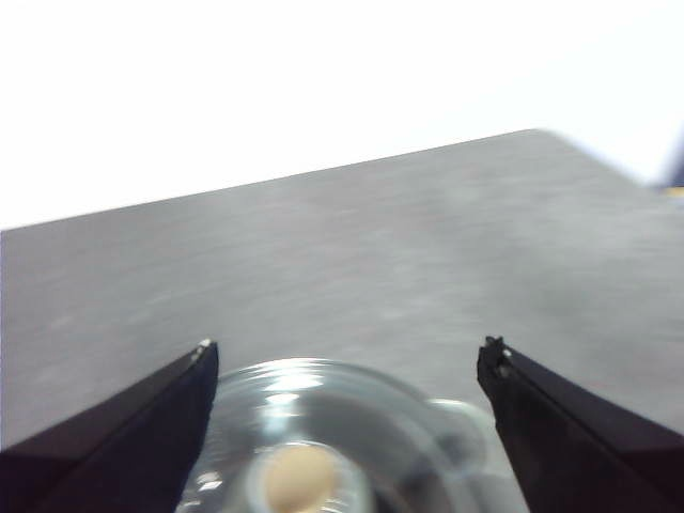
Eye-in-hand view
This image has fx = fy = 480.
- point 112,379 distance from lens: 48.1 cm.
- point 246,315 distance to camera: 56.5 cm.
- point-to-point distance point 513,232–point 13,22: 69.0 cm.
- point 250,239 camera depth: 67.5 cm.
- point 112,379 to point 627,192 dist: 88.5 cm.
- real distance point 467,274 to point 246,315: 30.5 cm.
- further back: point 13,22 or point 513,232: Point 513,232.
